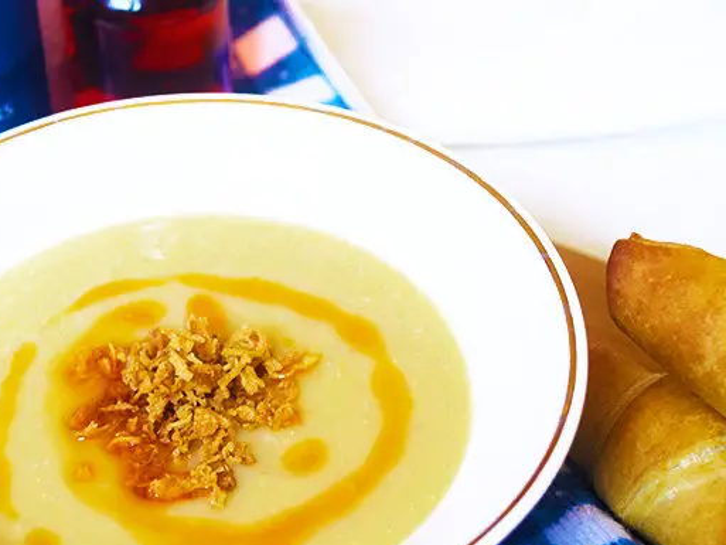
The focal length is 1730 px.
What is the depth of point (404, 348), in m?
0.488
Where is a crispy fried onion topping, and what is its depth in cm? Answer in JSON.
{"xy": [187, 406], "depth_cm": 46.5}
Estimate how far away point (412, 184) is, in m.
0.514
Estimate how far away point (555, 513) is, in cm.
45.0
